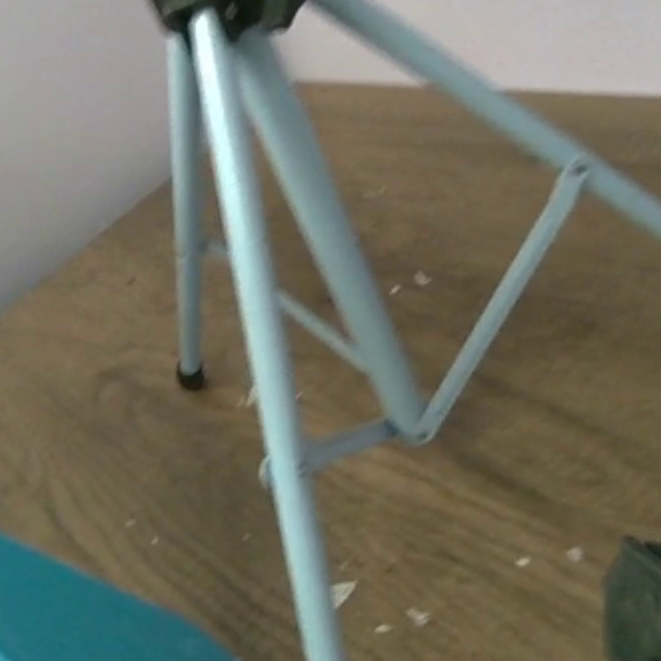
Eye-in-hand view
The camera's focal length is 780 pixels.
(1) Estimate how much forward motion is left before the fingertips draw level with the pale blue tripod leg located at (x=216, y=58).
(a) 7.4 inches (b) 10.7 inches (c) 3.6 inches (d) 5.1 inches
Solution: a
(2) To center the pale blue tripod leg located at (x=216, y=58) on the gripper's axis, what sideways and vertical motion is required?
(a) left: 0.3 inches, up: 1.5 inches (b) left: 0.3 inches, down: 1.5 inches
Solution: a
